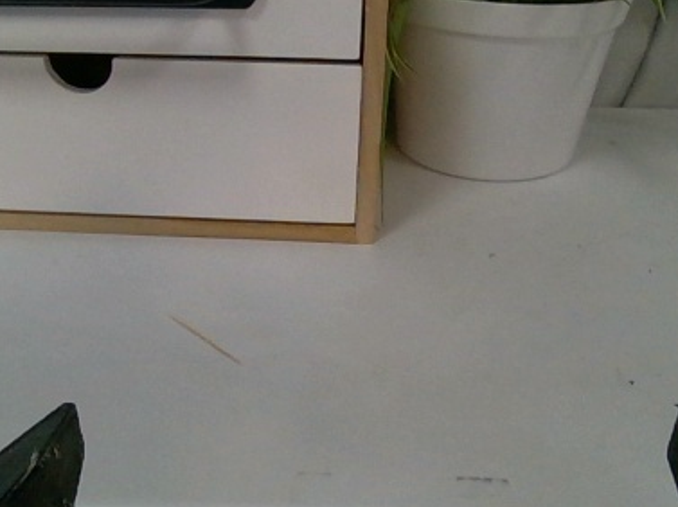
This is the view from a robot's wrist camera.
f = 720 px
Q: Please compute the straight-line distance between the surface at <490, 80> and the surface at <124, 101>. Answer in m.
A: It's about 0.241 m.
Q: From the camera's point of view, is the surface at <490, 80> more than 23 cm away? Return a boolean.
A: true
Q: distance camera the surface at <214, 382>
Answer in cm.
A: I'd say 34.3 cm.
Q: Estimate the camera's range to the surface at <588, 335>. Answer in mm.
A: I'd say 384 mm.
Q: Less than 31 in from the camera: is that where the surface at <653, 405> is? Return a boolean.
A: true
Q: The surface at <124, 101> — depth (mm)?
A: 405 mm from the camera.
